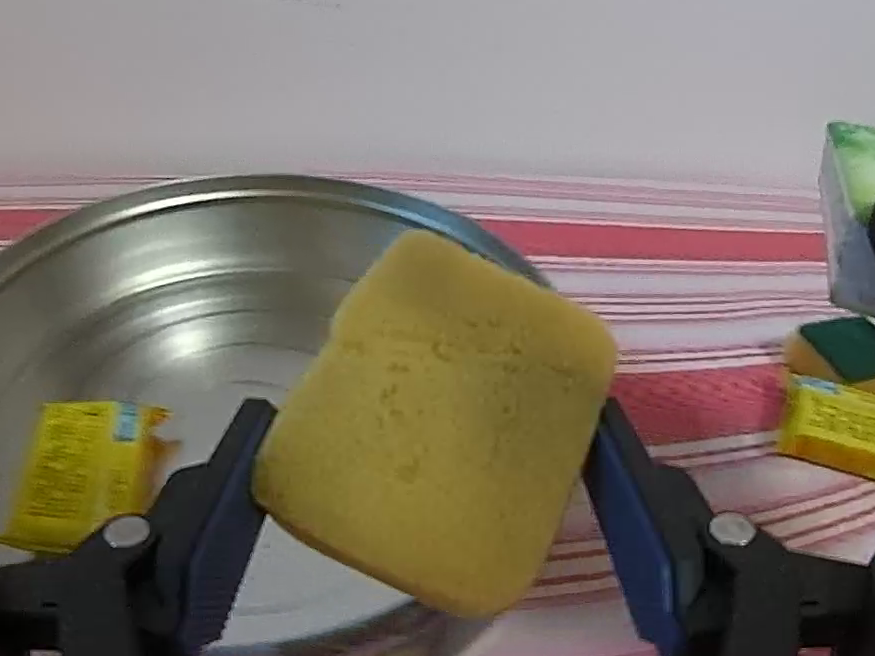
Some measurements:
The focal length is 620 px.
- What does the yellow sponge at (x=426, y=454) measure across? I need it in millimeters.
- 55 mm
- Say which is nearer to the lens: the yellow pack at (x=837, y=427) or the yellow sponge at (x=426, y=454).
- the yellow sponge
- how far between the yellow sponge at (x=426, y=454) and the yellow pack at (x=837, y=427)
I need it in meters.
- 0.252 m
